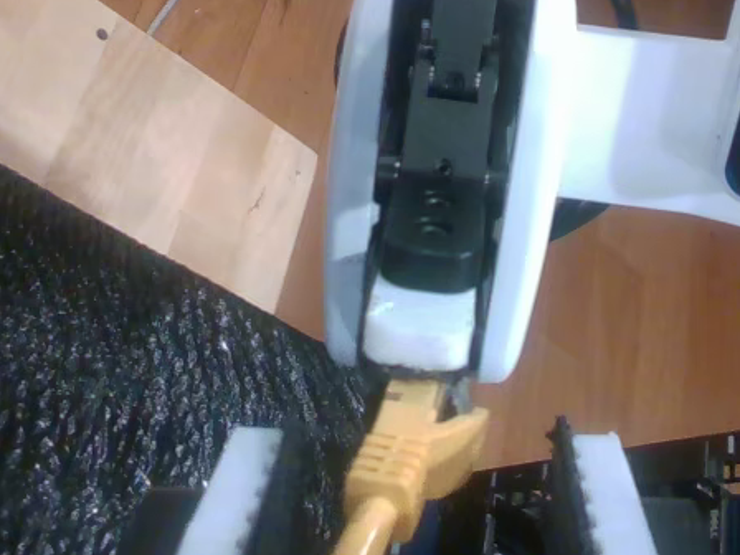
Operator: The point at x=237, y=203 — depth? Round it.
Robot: About 2 feet
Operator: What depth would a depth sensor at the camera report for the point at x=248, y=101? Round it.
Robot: About 6 feet
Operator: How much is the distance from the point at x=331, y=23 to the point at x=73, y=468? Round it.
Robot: About 5 feet
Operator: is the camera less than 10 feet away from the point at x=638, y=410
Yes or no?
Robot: Yes
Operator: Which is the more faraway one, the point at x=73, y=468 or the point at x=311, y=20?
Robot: The point at x=311, y=20
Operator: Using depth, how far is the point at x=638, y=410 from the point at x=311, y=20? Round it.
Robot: About 4 feet
